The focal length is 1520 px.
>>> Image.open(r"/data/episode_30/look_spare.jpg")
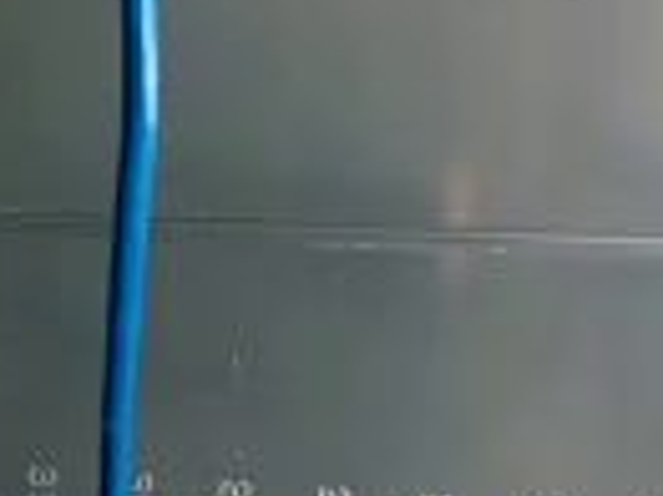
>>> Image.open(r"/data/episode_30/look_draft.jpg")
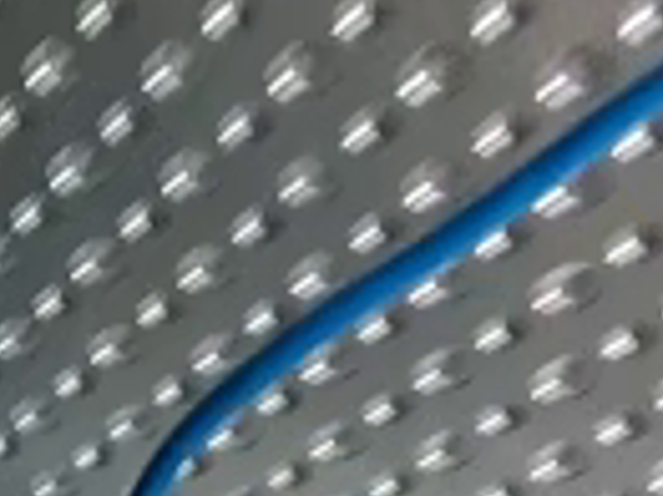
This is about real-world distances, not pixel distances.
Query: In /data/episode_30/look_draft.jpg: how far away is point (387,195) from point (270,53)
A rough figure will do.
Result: 0.03 m
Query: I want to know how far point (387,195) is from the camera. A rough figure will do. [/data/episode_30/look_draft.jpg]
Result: 0.25 m
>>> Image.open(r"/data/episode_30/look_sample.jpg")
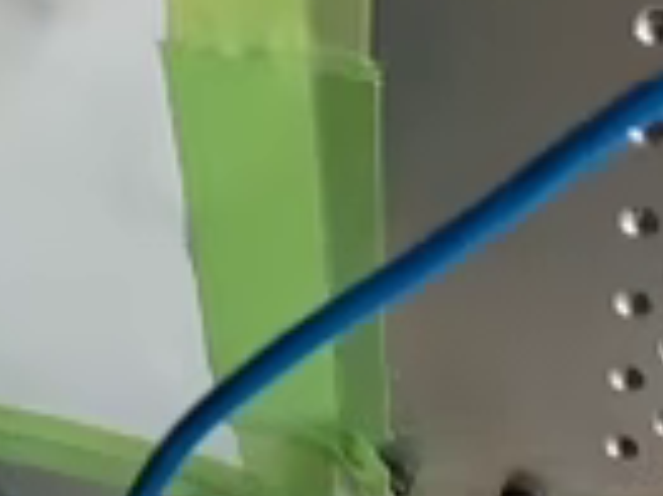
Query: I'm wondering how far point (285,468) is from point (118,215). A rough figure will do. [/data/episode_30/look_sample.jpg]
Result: 0.08 m
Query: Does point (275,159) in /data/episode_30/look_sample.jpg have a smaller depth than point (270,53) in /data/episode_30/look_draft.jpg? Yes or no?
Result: no
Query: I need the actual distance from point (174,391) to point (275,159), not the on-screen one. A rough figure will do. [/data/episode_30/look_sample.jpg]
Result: 0.09 m
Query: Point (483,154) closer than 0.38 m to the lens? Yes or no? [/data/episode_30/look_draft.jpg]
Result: yes
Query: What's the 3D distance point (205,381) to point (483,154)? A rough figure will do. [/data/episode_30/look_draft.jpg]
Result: 0.07 m
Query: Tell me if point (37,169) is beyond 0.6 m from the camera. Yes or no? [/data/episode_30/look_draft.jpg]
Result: no
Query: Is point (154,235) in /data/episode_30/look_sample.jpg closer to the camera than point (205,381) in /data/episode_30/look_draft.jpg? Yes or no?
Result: no
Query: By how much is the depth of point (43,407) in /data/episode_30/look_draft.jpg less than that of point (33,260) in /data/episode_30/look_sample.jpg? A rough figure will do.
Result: 0.06 m
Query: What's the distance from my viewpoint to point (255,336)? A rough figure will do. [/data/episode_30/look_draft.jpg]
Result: 0.28 m
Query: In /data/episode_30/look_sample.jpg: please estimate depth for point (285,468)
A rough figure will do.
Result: 0.38 m
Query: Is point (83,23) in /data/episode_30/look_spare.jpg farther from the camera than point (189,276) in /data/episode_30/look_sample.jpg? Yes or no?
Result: no
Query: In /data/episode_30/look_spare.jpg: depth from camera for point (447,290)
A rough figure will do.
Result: 0.30 m
